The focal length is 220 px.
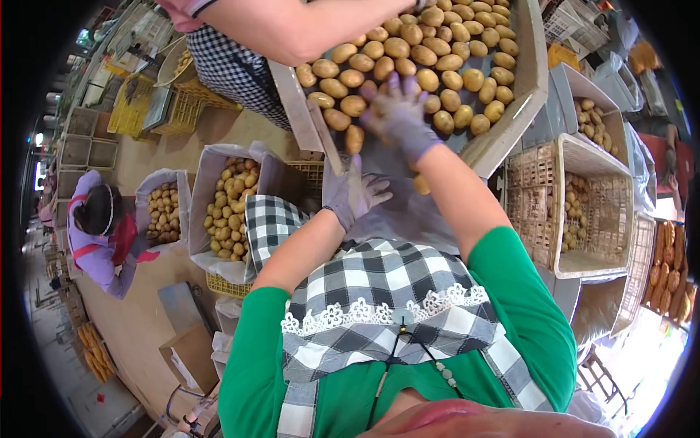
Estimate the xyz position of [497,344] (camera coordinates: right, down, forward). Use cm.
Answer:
(12.1, 10.3, 15.2)

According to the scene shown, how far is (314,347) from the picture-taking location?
0.176m

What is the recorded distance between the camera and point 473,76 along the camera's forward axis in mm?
342

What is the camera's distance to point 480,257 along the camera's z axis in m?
0.267

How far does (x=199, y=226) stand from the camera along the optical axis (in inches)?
27.41

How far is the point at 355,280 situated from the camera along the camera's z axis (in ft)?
0.817

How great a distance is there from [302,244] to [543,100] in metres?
0.564

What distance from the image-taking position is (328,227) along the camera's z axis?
14.74 inches

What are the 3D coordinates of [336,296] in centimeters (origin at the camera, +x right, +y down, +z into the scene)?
(-2.6, 7.2, 23.1)

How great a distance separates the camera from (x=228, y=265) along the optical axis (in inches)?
27.20

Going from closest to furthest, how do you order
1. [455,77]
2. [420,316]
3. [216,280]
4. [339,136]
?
[420,316], [455,77], [339,136], [216,280]

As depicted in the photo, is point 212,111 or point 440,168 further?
point 212,111

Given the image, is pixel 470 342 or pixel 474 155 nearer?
pixel 470 342

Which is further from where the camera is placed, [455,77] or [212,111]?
[212,111]

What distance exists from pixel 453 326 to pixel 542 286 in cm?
12.1

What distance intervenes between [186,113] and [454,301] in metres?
2.073

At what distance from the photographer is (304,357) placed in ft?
0.558

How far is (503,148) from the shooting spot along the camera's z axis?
34.1 centimetres

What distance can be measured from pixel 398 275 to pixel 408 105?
1.020 ft

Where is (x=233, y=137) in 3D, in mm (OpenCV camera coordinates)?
(-902, -642, 1305)

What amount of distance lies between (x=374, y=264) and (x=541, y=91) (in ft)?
1.609

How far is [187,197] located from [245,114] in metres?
0.921

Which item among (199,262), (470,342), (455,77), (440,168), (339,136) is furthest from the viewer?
(199,262)
